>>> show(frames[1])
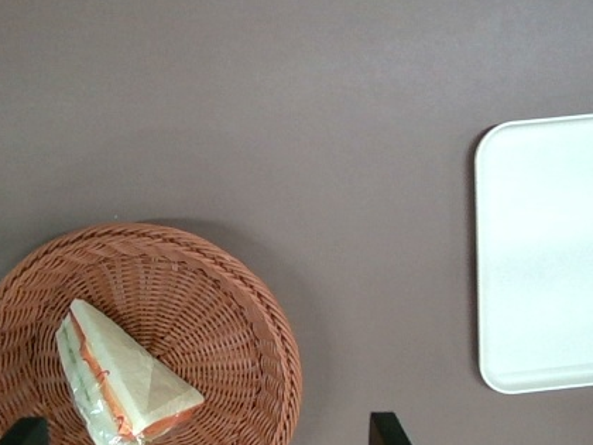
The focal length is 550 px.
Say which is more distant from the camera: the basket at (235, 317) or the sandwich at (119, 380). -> The basket, I'd say.
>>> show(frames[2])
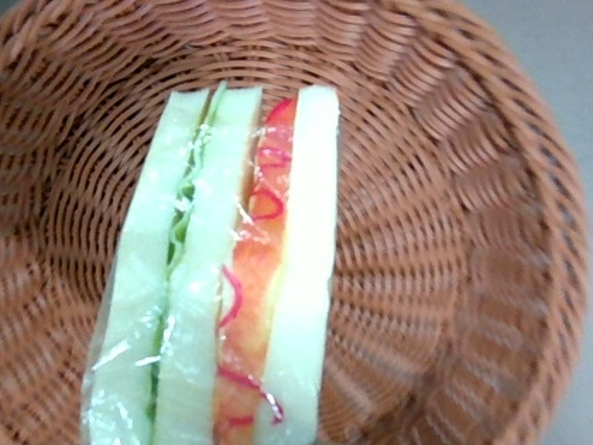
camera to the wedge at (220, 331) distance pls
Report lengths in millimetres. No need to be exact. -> The depth is 111 mm.
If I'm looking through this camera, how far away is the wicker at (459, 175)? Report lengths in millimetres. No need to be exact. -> 254 mm or so.
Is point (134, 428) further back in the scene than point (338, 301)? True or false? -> false
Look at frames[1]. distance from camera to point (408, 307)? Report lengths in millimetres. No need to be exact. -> Approximately 535 mm.
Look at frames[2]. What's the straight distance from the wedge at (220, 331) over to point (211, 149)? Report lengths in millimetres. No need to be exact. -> They're about 48 mm apart.
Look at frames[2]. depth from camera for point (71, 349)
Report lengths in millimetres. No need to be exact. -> 291 mm from the camera.
